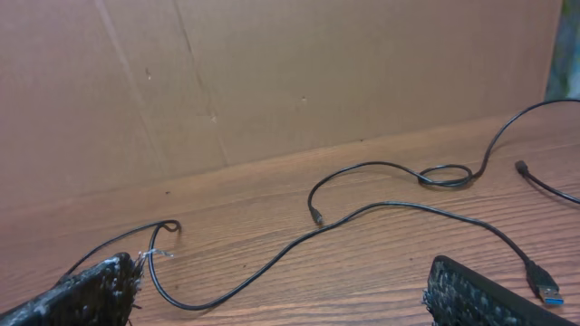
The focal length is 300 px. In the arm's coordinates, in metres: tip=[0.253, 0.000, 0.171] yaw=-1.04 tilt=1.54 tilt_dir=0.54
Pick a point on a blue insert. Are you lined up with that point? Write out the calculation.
Blue insert: at (554, 301)
Spot straight below the gripper: below the picture
Offset right in the picture ≈ 0.184 m
Offset up in the picture ≈ 0.097 m
Picture right, in the arm's axes = (cos(yaw), sin(yaw)) = (cos(-1.04), sin(-1.04)) = (0.506, -0.862)
Picture up, in the arm's axes = (-sin(yaw), cos(yaw)) = (0.862, 0.506)
Move = offset right × picture right + offset up × picture up = 0.184 × (0.506, -0.862) + 0.097 × (0.862, 0.506) = (0.177, -0.110) m
New position = tip + move = (0.253, 0.000) + (0.177, -0.110) = (0.430, -0.110) m
Length of the move = √(0.177² + (-0.110)²) = 0.208 m
Lined up (within 0.02 m)? 0.208 ≥ 0.02, so no
